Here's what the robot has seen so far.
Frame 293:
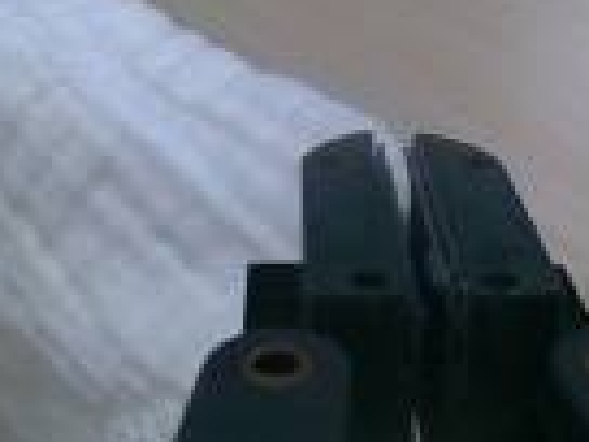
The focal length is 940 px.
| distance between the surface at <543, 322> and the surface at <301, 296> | 0.8 in |
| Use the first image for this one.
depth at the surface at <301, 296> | 3.1 in |
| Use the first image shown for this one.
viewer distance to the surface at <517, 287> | 3.1 in |
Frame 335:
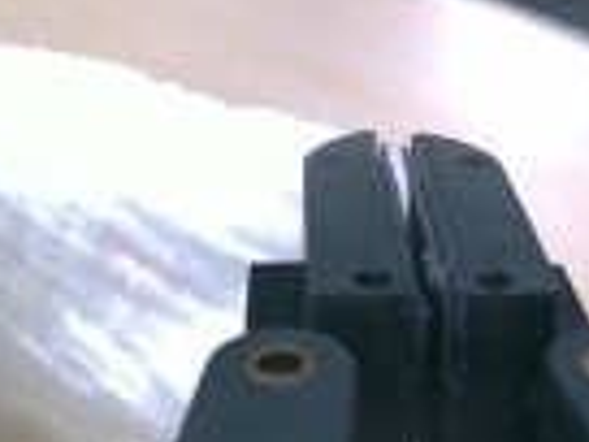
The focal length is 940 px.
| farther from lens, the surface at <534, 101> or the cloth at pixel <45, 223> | the surface at <534, 101> |
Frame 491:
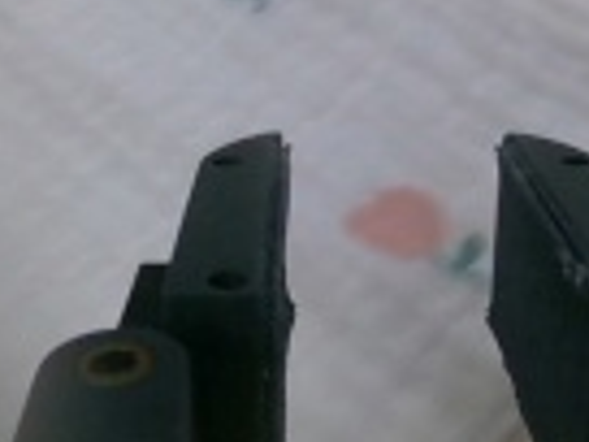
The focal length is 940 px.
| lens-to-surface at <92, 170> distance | 6.6 in |
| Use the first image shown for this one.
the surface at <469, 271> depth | 3.2 in |
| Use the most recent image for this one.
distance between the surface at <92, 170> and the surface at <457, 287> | 2.7 in |
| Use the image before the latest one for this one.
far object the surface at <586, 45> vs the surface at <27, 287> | the surface at <586, 45> |
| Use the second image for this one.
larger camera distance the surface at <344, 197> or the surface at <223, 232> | the surface at <223, 232> |
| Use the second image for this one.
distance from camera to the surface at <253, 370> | 2.7 in |
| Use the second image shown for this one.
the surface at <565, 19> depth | 64.5 in |
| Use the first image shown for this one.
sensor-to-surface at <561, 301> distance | 3.1 in |
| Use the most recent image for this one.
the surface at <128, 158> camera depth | 6.6 in |
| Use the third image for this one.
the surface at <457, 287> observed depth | 5.8 in |
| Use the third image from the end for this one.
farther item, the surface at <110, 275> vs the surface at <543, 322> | the surface at <110, 275> |
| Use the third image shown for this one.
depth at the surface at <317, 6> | 6.9 in |
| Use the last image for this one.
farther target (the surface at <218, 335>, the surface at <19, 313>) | the surface at <19, 313> |
